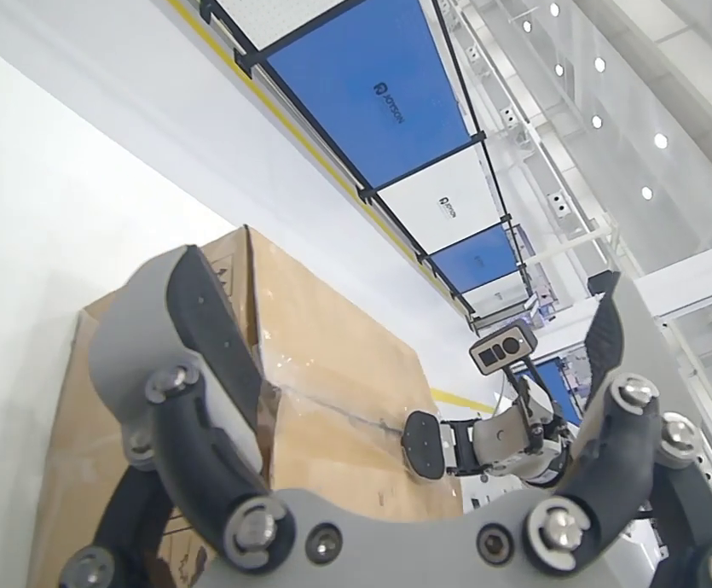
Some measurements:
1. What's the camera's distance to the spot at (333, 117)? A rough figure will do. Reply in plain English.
Roughly 2.71 m.
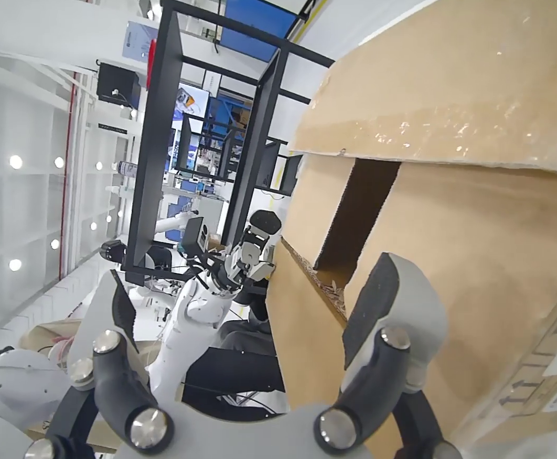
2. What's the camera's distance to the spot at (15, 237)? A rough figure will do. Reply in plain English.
Roughly 3.61 m.
